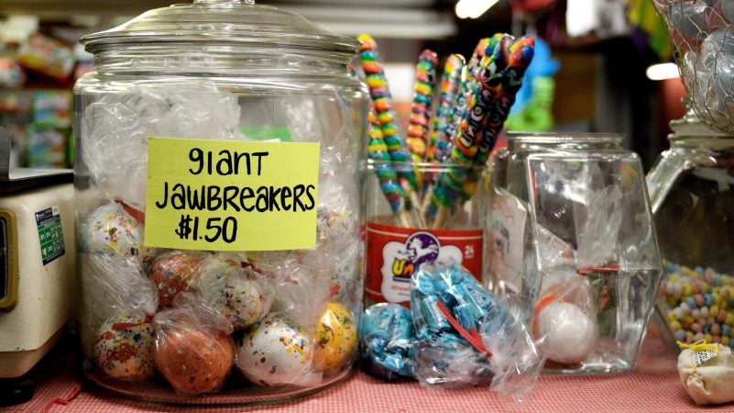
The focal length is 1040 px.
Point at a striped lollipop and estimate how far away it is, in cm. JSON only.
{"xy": [482, 117], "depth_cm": 86.5}
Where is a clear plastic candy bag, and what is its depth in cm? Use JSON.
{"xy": [469, 333], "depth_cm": 82.9}
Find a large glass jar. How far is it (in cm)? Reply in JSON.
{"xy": [575, 247], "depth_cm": 86.5}
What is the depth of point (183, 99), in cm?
81.2
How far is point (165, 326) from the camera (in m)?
0.77
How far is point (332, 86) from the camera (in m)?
0.84
